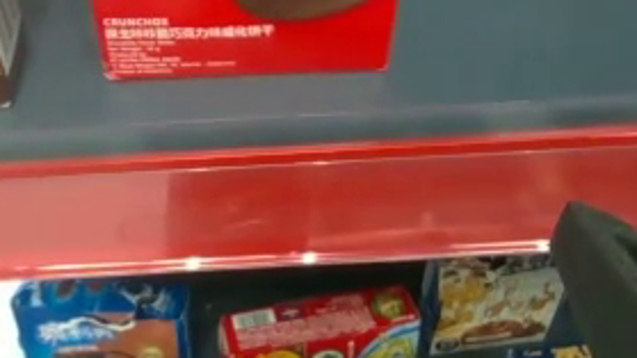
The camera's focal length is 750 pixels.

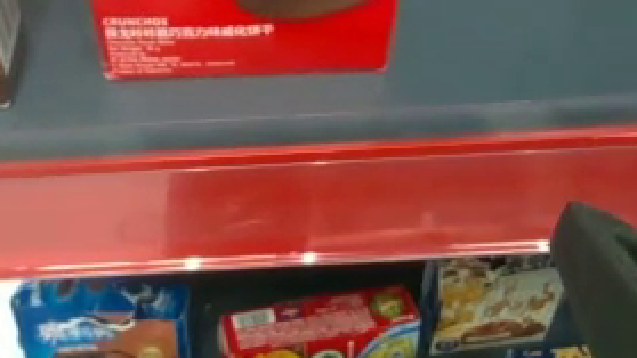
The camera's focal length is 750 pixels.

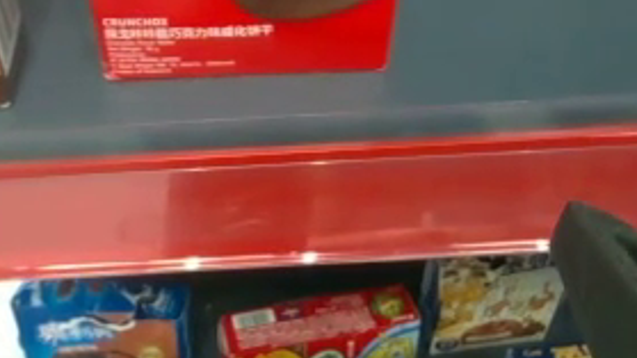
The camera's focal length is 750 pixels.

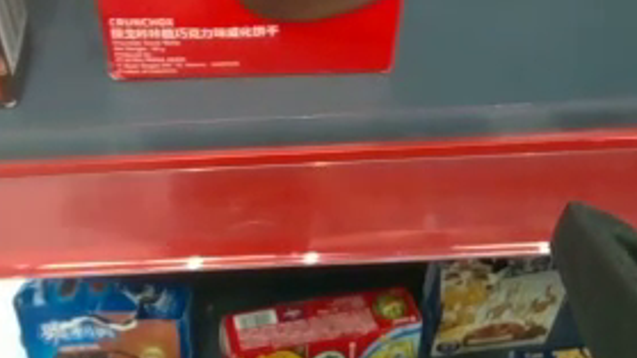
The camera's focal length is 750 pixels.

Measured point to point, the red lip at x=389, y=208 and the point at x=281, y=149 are 0.037 m apart.
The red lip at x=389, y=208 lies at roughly 0.225 m from the camera.
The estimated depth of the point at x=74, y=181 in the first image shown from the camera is 0.209 m.
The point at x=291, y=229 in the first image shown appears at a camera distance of 0.223 m.
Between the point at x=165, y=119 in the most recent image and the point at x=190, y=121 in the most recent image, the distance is 0.008 m.
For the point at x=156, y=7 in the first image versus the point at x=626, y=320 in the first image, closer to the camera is the point at x=626, y=320 in the first image.
